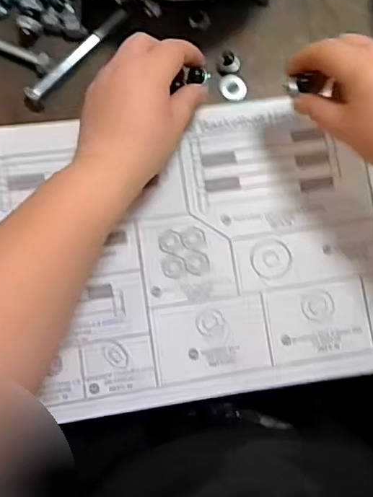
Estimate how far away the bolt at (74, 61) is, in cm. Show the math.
Endpoints: (28, 100), (121, 8)
Actual span ≈ 10.6 cm
Span in the image = sqrt((121 - 28)^2 + (100 - 8)^2) = 131 px
Focal length ≈ 530 px
Distance from the camera = focal length * actual span / span in the image = 530 * 10.6 / 131 = 42.9 cm
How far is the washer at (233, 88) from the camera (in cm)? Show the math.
Endpoints: (218, 88), (247, 88)
Actual span ≈ 2.4 cm
Span in the image = 247 - 218 = 29 px
Distance from the camera = focal length * actual span / span in the image = 530 * 2.4 / 29 = 43.9 cm
